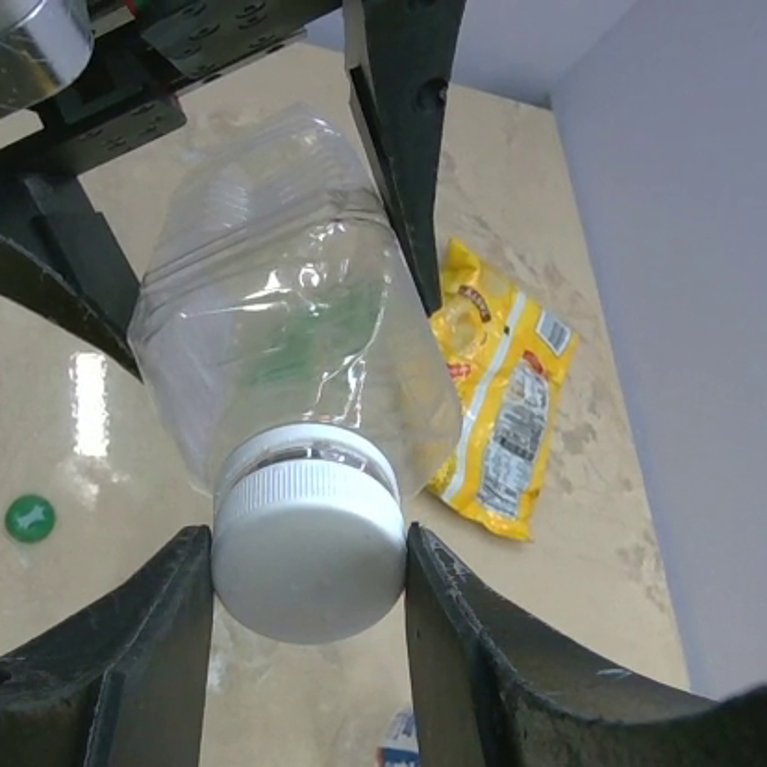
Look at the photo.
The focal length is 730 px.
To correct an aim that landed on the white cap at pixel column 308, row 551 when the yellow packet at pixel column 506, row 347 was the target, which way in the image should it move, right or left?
right
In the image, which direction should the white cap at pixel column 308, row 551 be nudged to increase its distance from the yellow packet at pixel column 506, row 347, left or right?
left
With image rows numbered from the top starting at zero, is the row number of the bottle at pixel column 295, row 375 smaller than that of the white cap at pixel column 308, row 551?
yes
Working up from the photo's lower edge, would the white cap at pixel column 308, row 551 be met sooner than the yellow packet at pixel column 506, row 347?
yes
